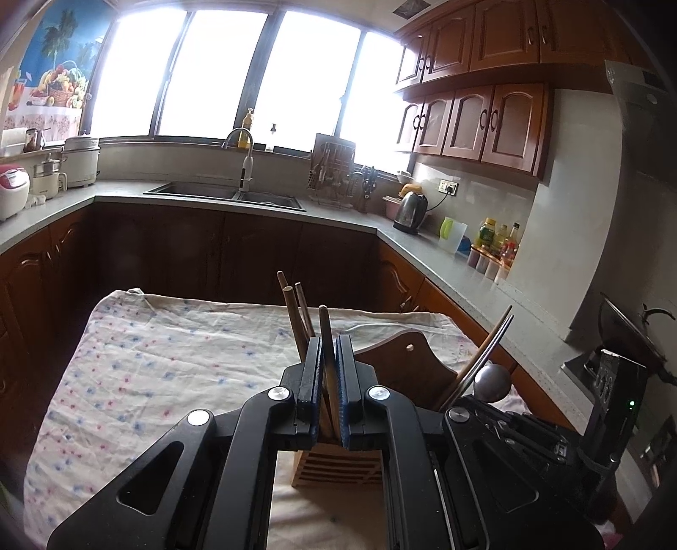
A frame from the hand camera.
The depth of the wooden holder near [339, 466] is 18.5 centimetres.
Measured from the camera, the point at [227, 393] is 30.4 centimetres away.
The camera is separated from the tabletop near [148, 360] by 30.5 centimetres.
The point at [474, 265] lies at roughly 103.9 centimetres from the camera.
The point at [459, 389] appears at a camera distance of 20.5 centimetres.
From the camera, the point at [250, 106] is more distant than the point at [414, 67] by 28.8 centimetres.
